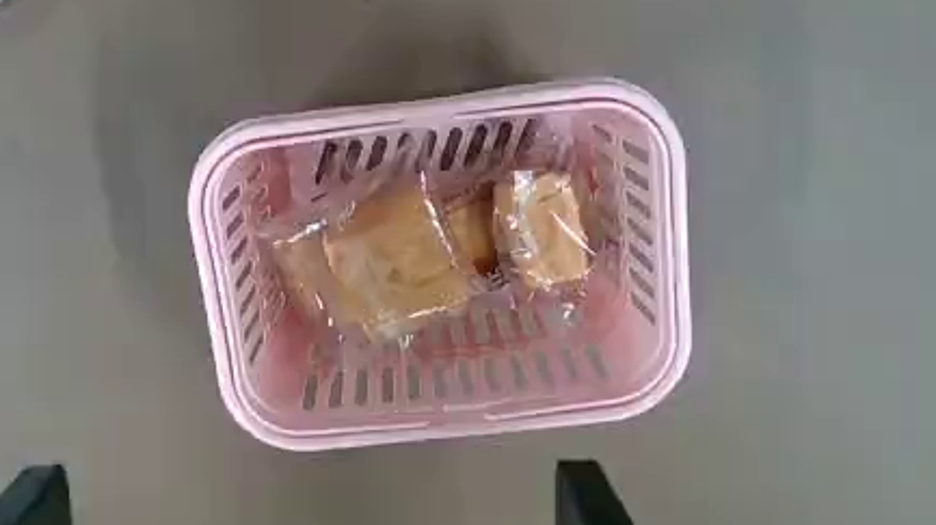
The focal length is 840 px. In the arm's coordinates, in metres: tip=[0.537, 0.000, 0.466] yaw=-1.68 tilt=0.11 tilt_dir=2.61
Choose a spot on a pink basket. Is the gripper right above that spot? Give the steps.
Pink basket: at (437, 264)
Going straight down, the gripper lands at: (383, 116)
Gap right in the picture ≈ 0.035 m
Gap up in the picture ≈ -0.072 m
Picture right, in the arm's axes = (cos(yaw), sin(yaw)) = (cos(-1.68), sin(-1.68)) = (-0.109, -0.994)
Picture up, in the arm's axes = (-sin(yaw), cos(yaw)) = (0.994, -0.109)
Move = gap right × picture right + gap up × picture up = 0.035 × (-0.109, -0.994) + (-0.072) × (0.994, -0.109) = (-0.075, -0.027) m
Goal = tip + move = (0.537, 0.000) + (-0.075, -0.027) = (0.462, -0.027) m
Length of the move = √((-0.075)² + (-0.027)²) = 0.080 m
Lined up (within 0.02 m)? 0.080 ≥ 0.02, so no
